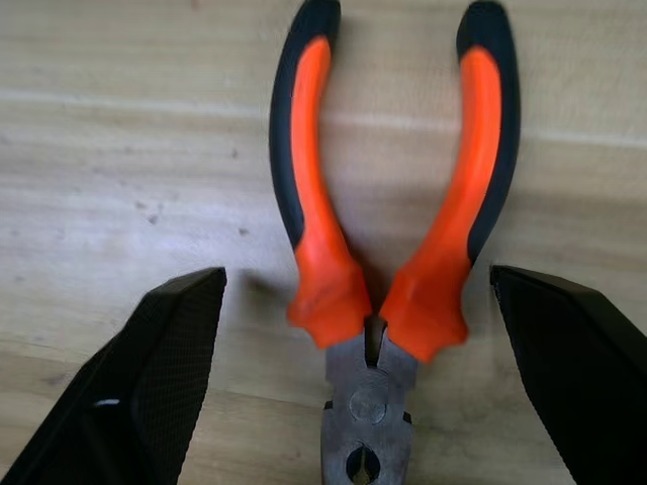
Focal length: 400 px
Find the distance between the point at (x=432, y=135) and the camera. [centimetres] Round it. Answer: 11 centimetres, roughly.
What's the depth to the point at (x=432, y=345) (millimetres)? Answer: Its depth is about 96 millimetres.
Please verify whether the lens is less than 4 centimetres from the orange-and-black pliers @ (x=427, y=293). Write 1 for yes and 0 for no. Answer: 0
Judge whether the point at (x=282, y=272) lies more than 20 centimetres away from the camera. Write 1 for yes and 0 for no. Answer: 0
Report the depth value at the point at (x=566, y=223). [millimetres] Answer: Roughly 109 millimetres.
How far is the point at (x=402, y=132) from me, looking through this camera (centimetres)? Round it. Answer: 11 centimetres from the camera.
